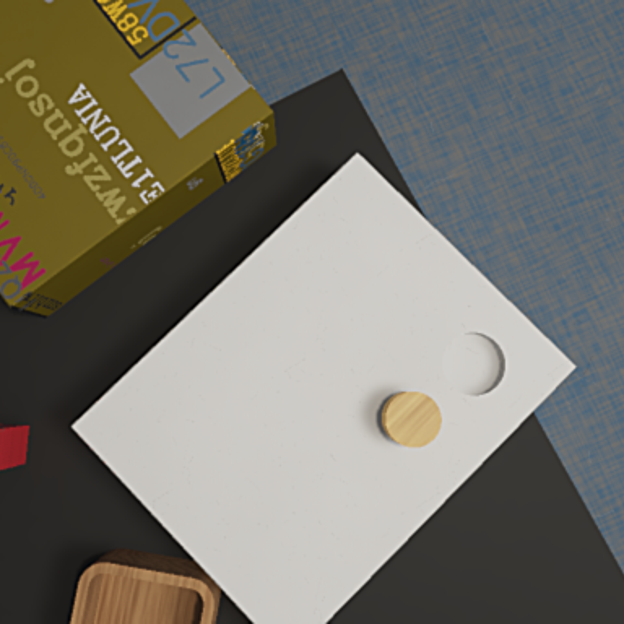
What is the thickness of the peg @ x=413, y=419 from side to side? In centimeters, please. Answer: 2.3
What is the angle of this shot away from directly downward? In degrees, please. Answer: 7
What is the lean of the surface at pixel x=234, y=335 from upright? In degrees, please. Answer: 90
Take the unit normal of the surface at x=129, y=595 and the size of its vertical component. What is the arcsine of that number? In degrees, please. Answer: 90
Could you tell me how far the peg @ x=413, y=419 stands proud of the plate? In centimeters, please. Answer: 1.4
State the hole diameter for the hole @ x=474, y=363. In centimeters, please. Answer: 2.8
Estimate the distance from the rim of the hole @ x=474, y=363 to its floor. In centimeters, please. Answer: 0.7
